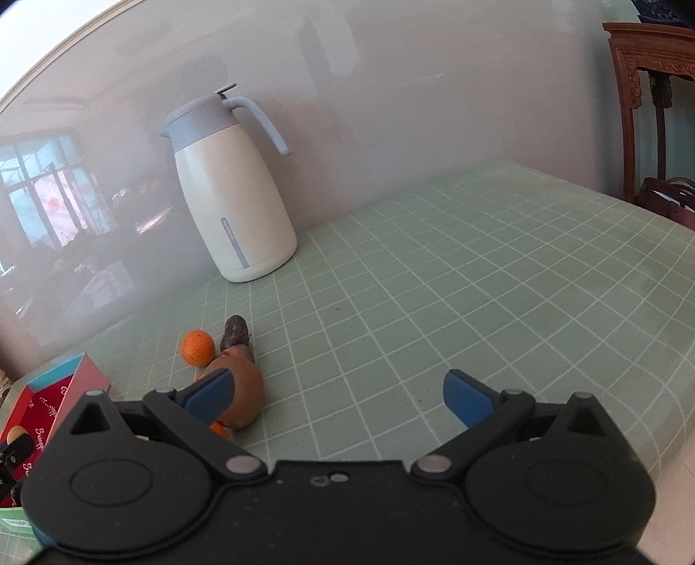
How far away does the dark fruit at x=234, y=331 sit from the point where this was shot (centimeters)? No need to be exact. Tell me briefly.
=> Depth: 30 centimetres.
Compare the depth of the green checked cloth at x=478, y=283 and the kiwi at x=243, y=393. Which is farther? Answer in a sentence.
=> I'd go with the green checked cloth.
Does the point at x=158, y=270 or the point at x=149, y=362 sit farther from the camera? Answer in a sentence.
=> The point at x=158, y=270, it's more distant.
